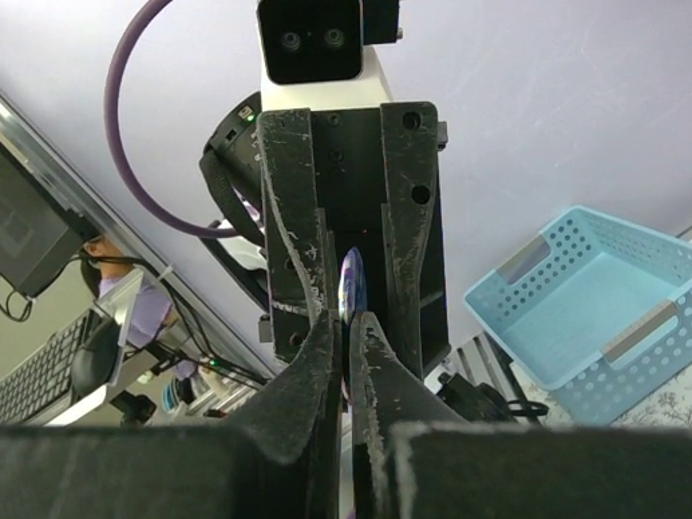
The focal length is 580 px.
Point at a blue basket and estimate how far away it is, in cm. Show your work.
Position in the image: (607, 304)
Opposite edges: (524, 370), (684, 242)
Size in the image = sqrt((684 - 524)^2 + (370 - 242)^2) = 205 px
Physical size ≈ 24.2 cm
Depth = focal length * physical size / size in the image = 580 * 24.2 / 205 = 68.5 cm
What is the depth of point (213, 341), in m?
0.85
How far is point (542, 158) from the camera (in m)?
0.78
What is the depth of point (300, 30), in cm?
23.6
